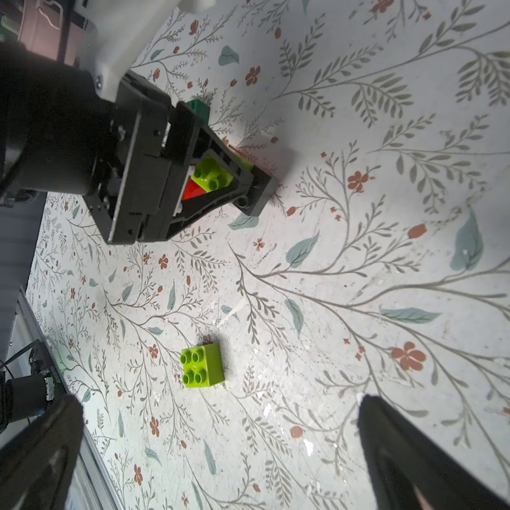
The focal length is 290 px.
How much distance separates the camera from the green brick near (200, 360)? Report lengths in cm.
It's 25.0 centimetres away.
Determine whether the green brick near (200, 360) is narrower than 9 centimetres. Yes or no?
Yes
